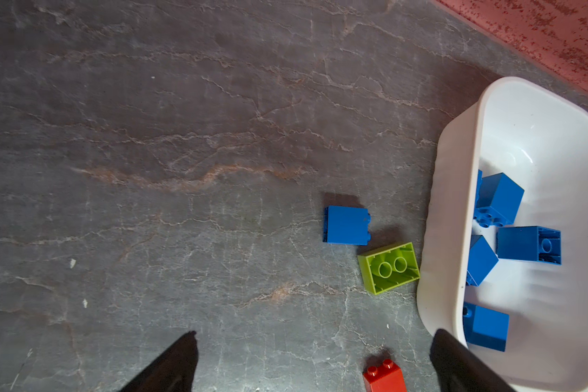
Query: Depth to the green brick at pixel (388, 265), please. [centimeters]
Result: 21.3 cm.
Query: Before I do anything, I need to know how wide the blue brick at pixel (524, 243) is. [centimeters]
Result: 3.1 cm.
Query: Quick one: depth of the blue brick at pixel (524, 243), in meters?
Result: 0.235 m.
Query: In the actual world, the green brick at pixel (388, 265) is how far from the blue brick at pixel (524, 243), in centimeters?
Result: 14.4 cm.
